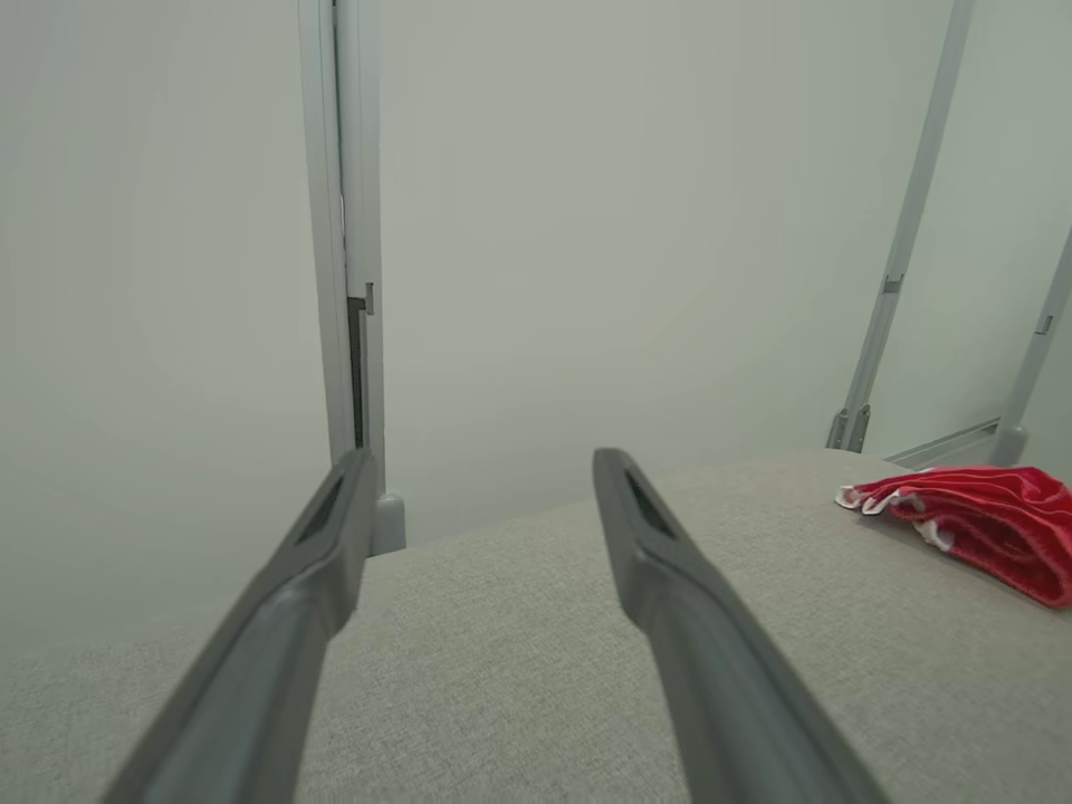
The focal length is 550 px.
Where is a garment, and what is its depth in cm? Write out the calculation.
Location: (1005, 532)
Edge pixels: (991, 575), (1042, 471)
Apparent size = √((1042 − 991)² + (575 − 471)²) = 116 px
Physical size ≈ 7.6 cm
Distance from the camera = focal length × physical size ÷ apparent size = 550 × 7.6 ÷ 116 = 36.0 cm
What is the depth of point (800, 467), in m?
0.552
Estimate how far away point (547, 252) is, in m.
0.682
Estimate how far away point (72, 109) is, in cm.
42.9
